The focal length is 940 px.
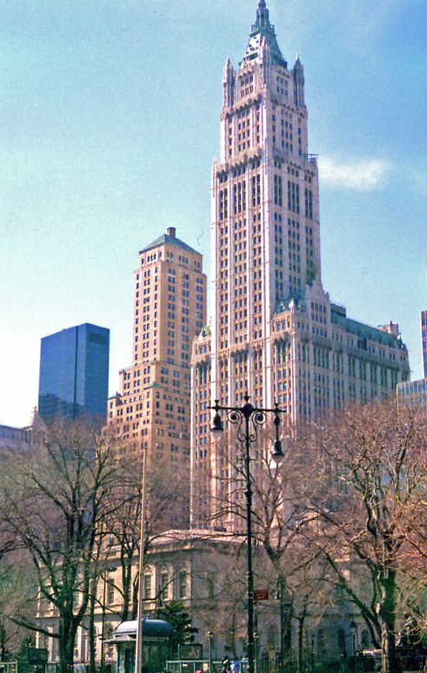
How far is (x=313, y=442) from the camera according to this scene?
206 ft

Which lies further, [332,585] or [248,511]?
[332,585]

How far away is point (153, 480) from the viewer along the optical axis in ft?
245

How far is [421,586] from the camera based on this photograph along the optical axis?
41.0 m

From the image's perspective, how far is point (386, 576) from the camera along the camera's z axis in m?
53.5

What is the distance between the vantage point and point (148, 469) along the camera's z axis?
248 ft

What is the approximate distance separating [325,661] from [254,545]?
1150 cm

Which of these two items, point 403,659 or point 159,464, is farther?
point 159,464

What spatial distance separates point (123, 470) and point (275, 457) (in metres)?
34.4

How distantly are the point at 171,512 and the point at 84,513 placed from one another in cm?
1065

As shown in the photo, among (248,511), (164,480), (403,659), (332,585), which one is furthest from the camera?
(164,480)

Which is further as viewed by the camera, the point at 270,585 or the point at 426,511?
the point at 270,585

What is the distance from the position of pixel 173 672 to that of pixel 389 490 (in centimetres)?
1939

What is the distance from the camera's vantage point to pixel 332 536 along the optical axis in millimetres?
57033

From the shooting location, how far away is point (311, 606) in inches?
2849

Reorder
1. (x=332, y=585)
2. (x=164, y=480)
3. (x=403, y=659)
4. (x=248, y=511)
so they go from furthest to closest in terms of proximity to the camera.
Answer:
(x=164, y=480) > (x=332, y=585) > (x=403, y=659) > (x=248, y=511)

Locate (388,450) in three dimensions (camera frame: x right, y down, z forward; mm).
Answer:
(11519, 7477, 61887)

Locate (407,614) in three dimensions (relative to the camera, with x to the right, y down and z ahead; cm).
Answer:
(1204, 1729, 5859)

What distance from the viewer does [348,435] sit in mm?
63413

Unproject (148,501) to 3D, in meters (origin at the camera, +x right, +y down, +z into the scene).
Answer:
(-5.24, 13.30, 75.75)

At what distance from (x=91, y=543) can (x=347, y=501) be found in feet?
63.5

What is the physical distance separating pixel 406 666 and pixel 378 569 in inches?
214

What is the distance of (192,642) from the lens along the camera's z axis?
76436 millimetres
